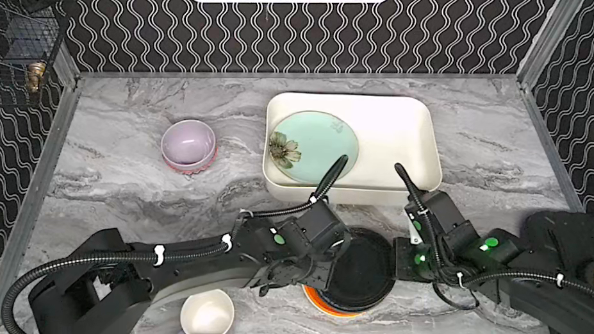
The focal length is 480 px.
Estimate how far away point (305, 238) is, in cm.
66.2
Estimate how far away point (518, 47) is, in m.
1.19
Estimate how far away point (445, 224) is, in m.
0.65
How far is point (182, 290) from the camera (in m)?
0.51
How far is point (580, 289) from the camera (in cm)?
52.1
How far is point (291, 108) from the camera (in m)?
1.09
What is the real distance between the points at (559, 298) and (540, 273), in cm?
3.0
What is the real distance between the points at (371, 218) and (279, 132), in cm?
27.6
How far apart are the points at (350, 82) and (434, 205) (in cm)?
60.3
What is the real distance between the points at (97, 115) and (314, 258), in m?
0.68
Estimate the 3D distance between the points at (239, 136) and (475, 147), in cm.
54.6
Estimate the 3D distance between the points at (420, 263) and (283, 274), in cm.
23.7
